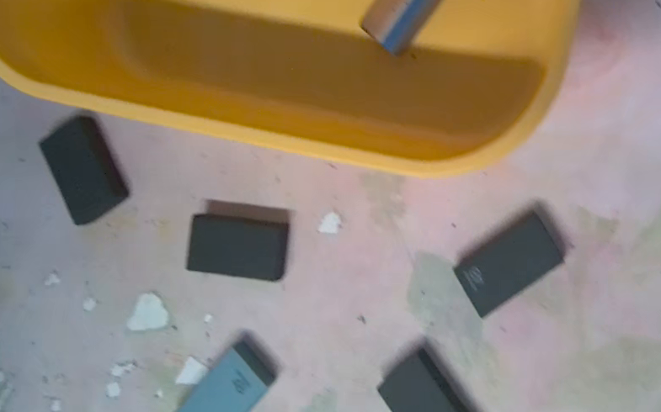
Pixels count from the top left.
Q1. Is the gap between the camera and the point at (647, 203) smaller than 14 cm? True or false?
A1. false

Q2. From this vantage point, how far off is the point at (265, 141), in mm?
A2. 224 mm

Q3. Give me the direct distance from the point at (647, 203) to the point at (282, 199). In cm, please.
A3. 17.4 cm

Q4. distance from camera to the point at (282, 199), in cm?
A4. 29.8 cm

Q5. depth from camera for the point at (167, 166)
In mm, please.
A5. 321 mm

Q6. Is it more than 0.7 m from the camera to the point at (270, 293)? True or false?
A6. false

